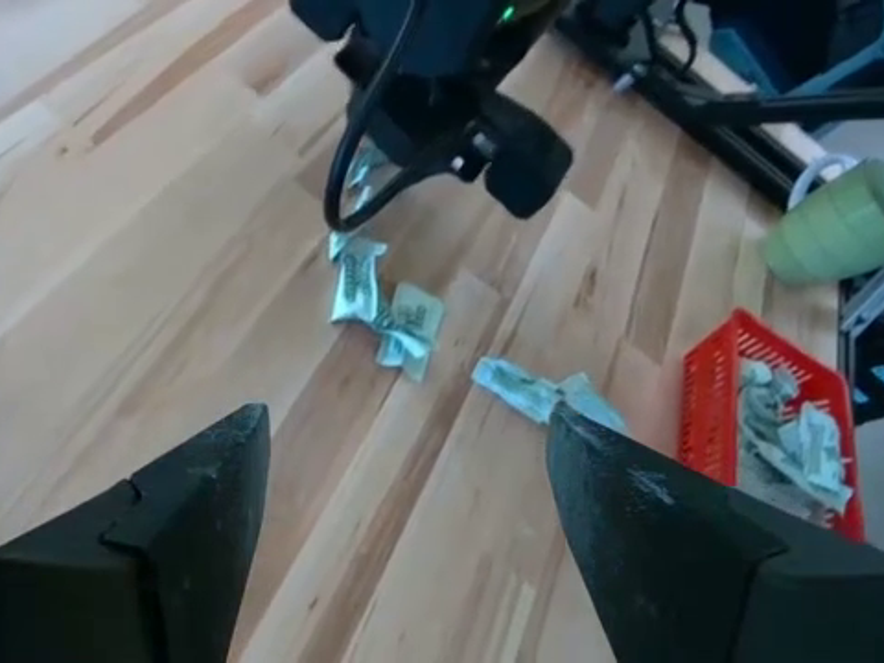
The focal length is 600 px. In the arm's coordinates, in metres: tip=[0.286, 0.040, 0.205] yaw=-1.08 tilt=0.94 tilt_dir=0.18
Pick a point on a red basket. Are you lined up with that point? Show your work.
Red basket: at (741, 339)
Where the gripper would land if lowered vertically: (212, 586)
Error right in the image ≈ 0.360 m
Error up in the image ≈ 0.184 m
Image right, in the arm's axes = (cos(yaw), sin(yaw)) = (cos(-1.08), sin(-1.08)) = (0.471, -0.882)
Image up, in the arm's axes = (-sin(yaw), cos(yaw)) = (0.882, 0.471)
Move = error right × image right + error up × image up = 0.360 × (0.471, -0.882) + 0.184 × (0.882, 0.471) = (0.332, -0.231) m
New position = tip + move = (0.286, 0.040) + (0.332, -0.231) = (0.618, -0.191) m
Distance to move = √(0.332² + (-0.231)²) = 0.404 m
Lined up (within 0.02 m)? 0.404 ≥ 0.02, so no
